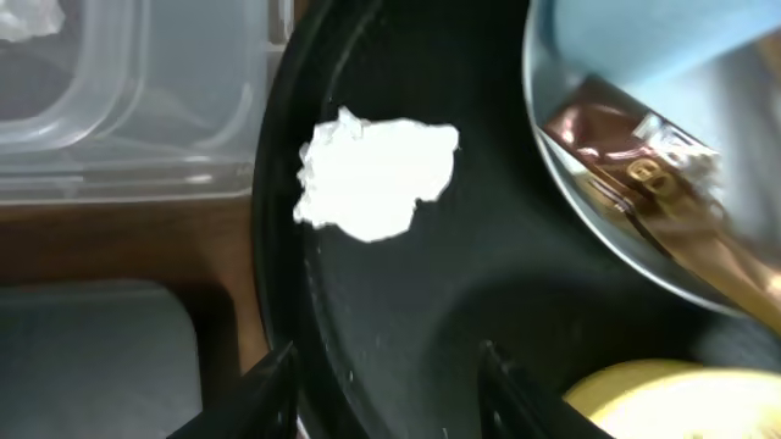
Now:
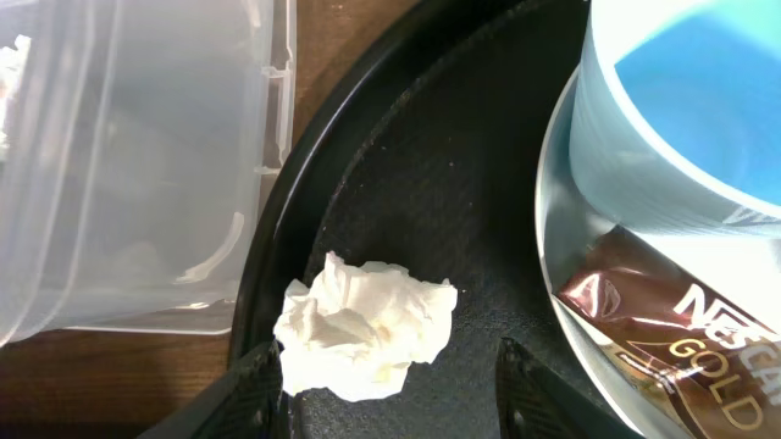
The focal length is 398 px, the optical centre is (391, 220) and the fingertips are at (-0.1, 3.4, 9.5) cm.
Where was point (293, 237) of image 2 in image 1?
[299, 108]
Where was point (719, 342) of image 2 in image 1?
[669, 161]
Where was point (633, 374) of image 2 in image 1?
[599, 200]
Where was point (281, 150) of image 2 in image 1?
[286, 23]
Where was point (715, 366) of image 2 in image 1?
[663, 183]
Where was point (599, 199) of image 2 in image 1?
[582, 44]
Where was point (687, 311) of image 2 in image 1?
[645, 137]
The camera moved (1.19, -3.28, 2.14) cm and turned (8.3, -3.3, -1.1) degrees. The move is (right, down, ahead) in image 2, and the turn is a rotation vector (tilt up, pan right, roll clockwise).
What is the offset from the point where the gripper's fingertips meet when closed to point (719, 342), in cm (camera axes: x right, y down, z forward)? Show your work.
In image 1: (669, 161)
Lens distortion: small
With the camera's turn undone = (669, 161) rotated by (-8.3, 3.3, 1.1) degrees = (702, 224)
Parallax in y = 224 - 342 = -118 px
Pixels from centre = 224 - 220 = 4 px
Depth = (focal length * move down - pixels from centre * move ahead) / parallax = (398 * (-3.28) - 4 * 2.14) / (-118) = (-1305.44 - 8.56) / (-118) = -1314 / (-118) = 11.1 cm
Right of the camera ~ 9.3 cm
Down from the camera ~ 3.5 cm
From the fingertips = (right, down, depth) - fingertips = (9.3, 3.5, 11.1) - (-0.1, 3.4, 9.5) = (9.4, 0.1, 1.6) cm
Between the fingers? no
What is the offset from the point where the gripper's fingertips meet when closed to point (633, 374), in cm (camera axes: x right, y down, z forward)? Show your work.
In image 1: (599, 200)
Lens distortion: small
With the camera's turn undone = (599, 200) rotated by (-8.3, 3.3, 1.1) degrees = (630, 262)
Parallax in y = 262 - 374 = -112 px
Pixels from centre = 262 - 220 = 42 px
Depth = (focal length * move down - pixels from centre * move ahead) / parallax = (398 * (-3.28) - 42 * 2.14) / (-112) = (-1305.44 - 89.88) / (-112) = -1395.32 / (-112) = 12.5 cm
Right of the camera = (x - centre x) * depth / focal length = (633 - 391) * 12.5 / 398 = 7.6 cm
Down from the camera = (y - centre y) * depth / focal length = (374 - 220) * 12.5 / 398 = 4.8 cm
From the fingertips = (right, down, depth) - fingertips = (7.6, 4.8, 12.5) - (-0.1, 3.4, 9.5) = (7.7, 1.4, 3.0) cm
Between the fingers? no
